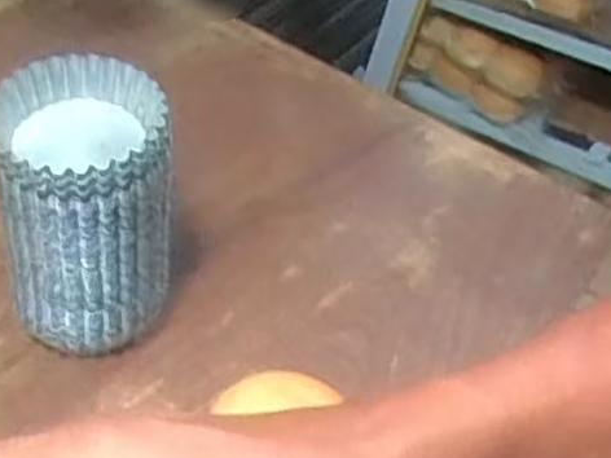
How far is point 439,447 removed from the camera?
0.280 meters

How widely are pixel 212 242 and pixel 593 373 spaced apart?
432 mm

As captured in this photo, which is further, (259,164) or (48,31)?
(48,31)

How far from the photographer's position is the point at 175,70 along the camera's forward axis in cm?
84.5

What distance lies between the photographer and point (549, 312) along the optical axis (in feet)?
2.381

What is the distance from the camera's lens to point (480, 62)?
1.400m

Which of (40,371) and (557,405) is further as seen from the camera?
(40,371)

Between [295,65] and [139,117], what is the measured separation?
0.337m

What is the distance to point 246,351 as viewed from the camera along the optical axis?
65.8cm

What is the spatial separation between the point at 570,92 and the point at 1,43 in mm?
825

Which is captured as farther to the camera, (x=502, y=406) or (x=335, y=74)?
(x=335, y=74)

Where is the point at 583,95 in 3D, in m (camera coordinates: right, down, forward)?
(0.392, -0.190, 1.360)

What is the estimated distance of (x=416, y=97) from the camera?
1.478 m

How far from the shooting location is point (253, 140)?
795 mm

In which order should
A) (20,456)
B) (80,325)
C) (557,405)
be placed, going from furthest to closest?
1. (80,325)
2. (557,405)
3. (20,456)

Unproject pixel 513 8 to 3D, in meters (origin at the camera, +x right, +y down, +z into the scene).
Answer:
(0.284, -0.302, 1.306)

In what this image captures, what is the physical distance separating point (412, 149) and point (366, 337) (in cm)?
20.4

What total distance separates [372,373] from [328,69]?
318 mm

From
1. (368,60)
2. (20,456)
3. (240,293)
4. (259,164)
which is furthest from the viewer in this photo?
(368,60)

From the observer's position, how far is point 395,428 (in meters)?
0.283

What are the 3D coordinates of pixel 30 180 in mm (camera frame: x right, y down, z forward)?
(-148, -26, 509)

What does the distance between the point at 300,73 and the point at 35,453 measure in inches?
25.19

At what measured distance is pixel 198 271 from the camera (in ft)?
2.265
